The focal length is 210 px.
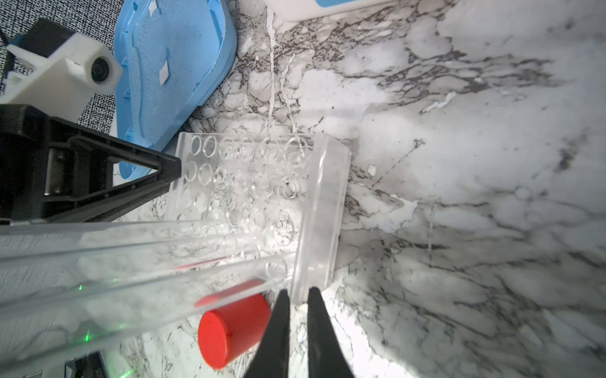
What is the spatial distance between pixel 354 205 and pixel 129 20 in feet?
1.68

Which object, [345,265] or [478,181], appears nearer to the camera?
[478,181]

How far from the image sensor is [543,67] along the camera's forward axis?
0.08m

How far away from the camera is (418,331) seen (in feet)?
0.32

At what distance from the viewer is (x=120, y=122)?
0.33m

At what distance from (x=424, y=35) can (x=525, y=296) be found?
118mm

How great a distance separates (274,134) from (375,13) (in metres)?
0.10

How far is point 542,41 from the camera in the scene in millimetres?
85

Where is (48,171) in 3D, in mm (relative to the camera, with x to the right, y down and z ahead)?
(-149, -5, 129)

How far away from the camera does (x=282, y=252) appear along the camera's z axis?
0.15 meters

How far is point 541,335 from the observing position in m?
0.08

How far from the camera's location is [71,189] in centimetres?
14.0

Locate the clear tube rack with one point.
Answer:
[249,183]

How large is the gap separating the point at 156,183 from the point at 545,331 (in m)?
0.21

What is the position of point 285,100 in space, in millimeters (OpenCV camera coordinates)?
(-7, -57, 160)

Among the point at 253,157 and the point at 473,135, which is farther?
the point at 253,157

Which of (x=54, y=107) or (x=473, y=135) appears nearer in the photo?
(x=473, y=135)

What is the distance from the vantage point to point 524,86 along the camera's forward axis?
0.285 feet
